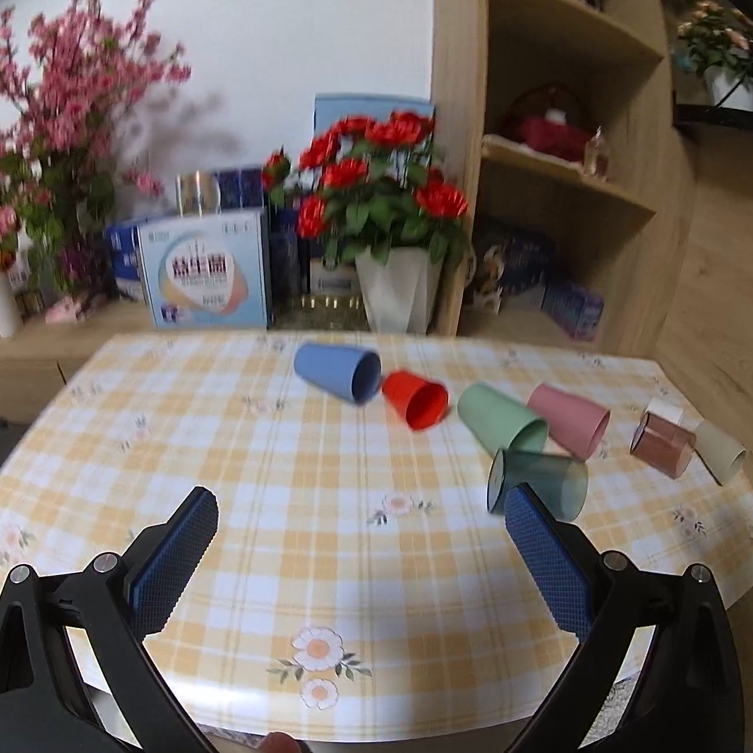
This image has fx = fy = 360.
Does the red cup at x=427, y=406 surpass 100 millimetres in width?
No
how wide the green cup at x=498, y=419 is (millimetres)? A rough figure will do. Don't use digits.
Sixty-six millimetres
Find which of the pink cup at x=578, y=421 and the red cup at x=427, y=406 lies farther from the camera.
The red cup
